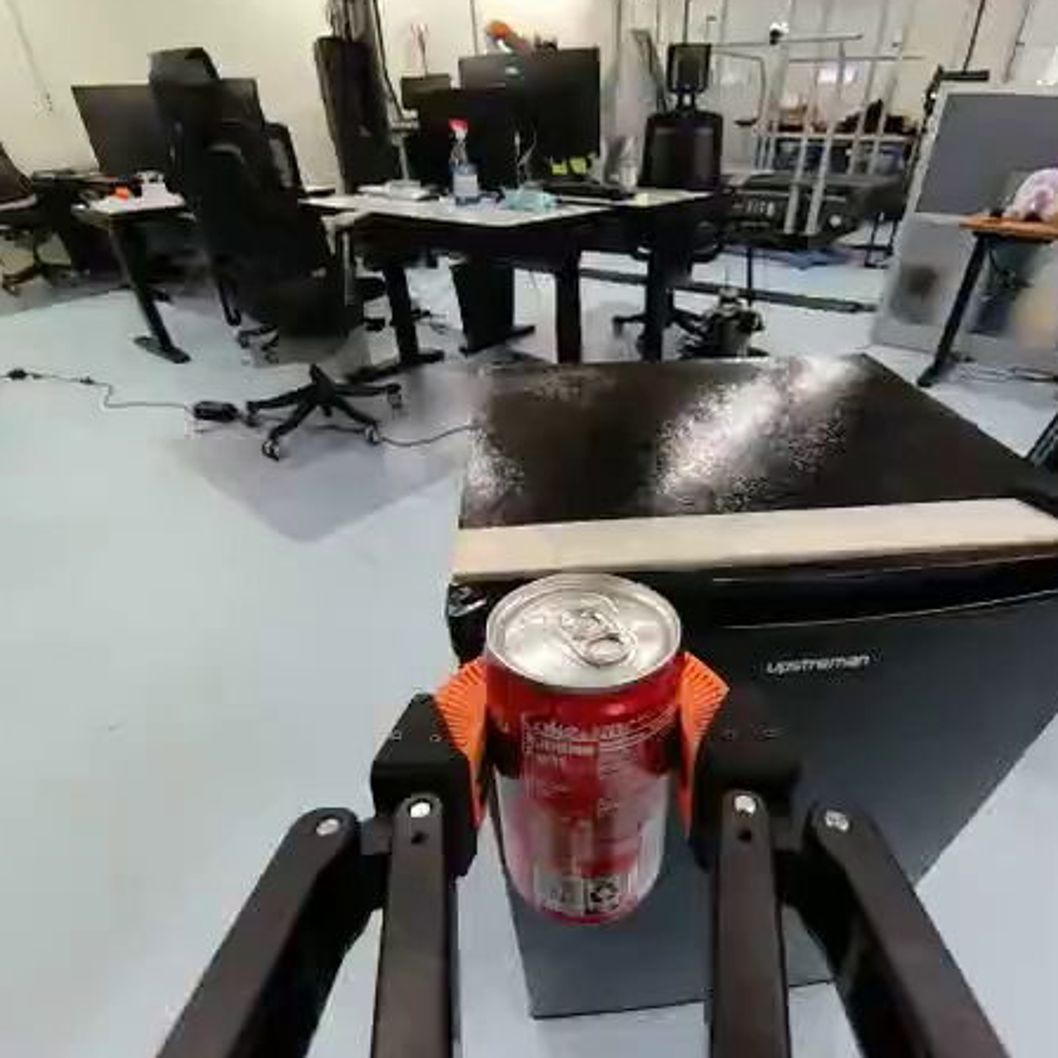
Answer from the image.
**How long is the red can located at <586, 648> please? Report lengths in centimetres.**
I make the red can located at <586, 648> about 10.8 centimetres.

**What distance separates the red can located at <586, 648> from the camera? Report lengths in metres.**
Roughly 0.144 metres from the viewpoint.

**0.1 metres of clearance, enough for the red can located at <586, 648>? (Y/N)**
Y

